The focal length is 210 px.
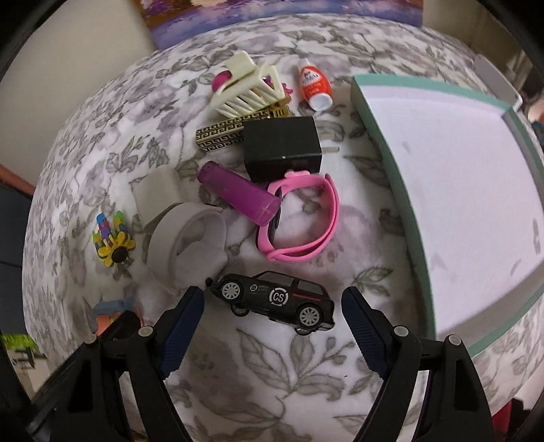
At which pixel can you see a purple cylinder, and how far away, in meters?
(240, 193), 0.130 meters

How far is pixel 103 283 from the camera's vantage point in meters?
0.163

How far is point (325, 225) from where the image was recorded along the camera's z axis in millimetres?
138

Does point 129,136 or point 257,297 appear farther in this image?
point 129,136

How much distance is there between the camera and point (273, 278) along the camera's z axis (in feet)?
0.376

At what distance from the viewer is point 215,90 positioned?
159 mm

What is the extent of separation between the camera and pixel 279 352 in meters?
0.123

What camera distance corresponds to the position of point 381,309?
0.118 m

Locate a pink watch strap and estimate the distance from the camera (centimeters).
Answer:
(306, 220), 14.1 centimeters

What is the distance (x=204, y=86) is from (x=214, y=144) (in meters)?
0.115

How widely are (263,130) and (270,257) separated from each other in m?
0.085

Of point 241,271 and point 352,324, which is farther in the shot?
point 241,271

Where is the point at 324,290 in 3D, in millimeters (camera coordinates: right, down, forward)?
(30, 31, 111)

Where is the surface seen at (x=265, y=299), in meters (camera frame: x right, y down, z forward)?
(-0.003, 0.034, 0.105)

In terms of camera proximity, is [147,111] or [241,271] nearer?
[241,271]

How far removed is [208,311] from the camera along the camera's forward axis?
0.454 feet

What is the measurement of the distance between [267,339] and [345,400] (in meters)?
0.075

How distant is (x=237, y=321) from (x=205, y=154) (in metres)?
0.140

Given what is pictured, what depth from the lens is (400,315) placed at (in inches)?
4.50

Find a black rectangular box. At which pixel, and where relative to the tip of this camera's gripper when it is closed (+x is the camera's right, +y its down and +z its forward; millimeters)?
(282, 148), offset (6, -91, -3)
